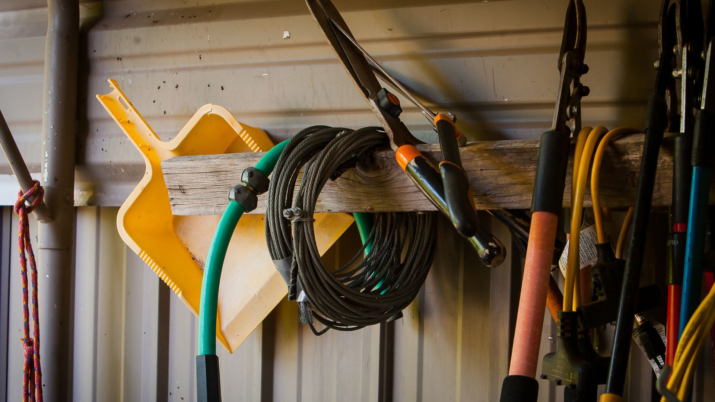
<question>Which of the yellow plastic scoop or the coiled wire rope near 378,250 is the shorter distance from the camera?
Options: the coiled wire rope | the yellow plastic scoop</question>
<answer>the coiled wire rope</answer>
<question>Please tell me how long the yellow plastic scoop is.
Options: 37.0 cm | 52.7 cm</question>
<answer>37.0 cm</answer>
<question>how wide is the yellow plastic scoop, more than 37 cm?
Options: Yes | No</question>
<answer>No</answer>
